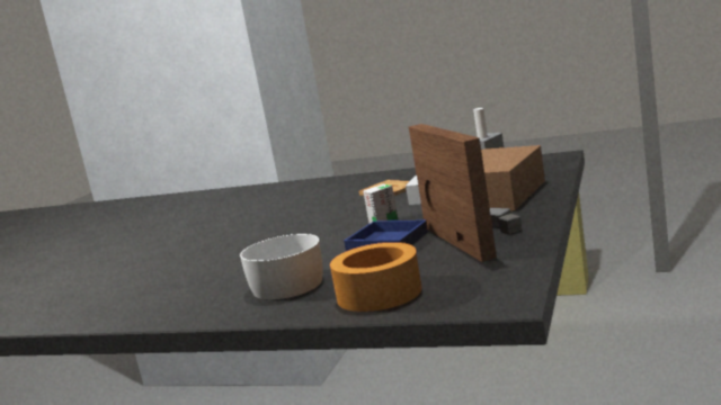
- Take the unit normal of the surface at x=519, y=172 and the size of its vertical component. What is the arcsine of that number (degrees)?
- 1 deg
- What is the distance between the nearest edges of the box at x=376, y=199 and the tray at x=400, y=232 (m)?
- 0.022 metres
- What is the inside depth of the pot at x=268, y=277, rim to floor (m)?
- 0.052 metres
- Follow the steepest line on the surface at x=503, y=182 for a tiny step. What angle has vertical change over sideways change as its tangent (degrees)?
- 90 deg
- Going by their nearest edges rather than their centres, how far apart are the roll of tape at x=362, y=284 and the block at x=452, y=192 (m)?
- 0.092 metres
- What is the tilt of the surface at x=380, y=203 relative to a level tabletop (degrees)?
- 89 deg
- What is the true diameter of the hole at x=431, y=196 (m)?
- 0.050 metres
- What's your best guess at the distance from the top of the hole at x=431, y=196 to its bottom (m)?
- 0.006 metres
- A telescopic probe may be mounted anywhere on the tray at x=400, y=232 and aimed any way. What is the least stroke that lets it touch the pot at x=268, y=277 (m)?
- 0.077 metres
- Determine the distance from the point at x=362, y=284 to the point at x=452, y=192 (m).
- 0.218 metres
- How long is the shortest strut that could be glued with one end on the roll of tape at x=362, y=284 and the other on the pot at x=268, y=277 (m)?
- 0.046 metres
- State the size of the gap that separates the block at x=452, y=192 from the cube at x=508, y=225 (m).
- 0.052 metres
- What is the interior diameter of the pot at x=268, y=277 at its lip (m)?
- 0.103 metres
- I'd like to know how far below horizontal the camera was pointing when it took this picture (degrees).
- 14 deg
